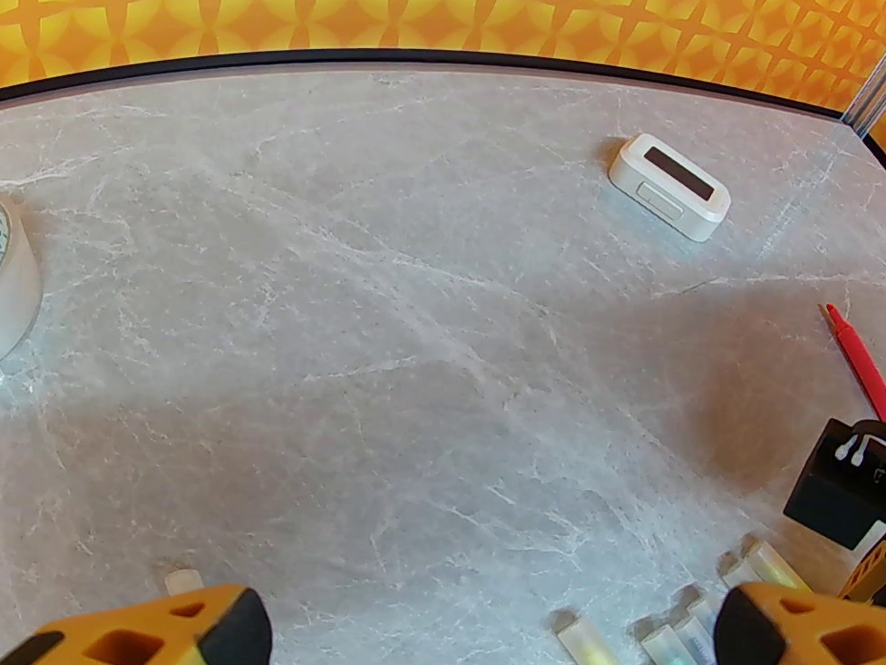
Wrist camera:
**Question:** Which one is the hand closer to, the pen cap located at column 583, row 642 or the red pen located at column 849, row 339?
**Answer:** pen cap

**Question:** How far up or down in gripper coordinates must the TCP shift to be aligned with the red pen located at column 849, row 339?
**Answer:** down by 11.6 cm

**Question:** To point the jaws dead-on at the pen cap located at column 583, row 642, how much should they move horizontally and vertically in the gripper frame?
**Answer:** right by 5.4 cm / down by 15.0 cm

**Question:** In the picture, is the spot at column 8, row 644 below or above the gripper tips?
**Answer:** below

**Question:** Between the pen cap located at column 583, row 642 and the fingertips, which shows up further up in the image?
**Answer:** the fingertips

